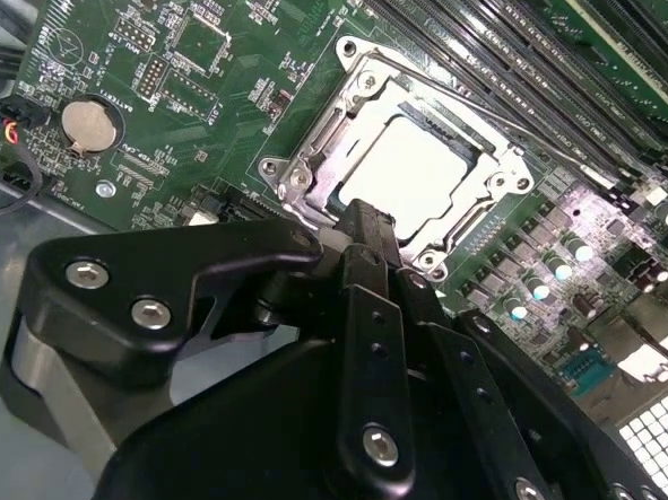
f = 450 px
Query: Depth of the cpu at <416, 169> from the viewer?
A: 18 cm
B: 10 cm
Result: A
Query: whether the green motherboard at <178, 84> is farther from the viewer than the spot at <84, 413>
A: Yes
B: No
Result: A
Query: Which has more distance from the camera: the spot at <612, 485> or the spot at <437, 3>?
A: the spot at <437, 3>
B: the spot at <612, 485>
Result: A
Query: Which one is more distant from the lens: the spot at <405, 373> or the spot at <12, 32>?
A: the spot at <405, 373>
B: the spot at <12, 32>
Result: B
Query: Depth reading at the spot at <404, 42>?
A: 17 cm
B: 8 cm
C: 35 cm
D: 73 cm
Result: A
Query: What's the camera depth reading for the spot at <665, 89>?
A: 12 cm
B: 18 cm
Result: B
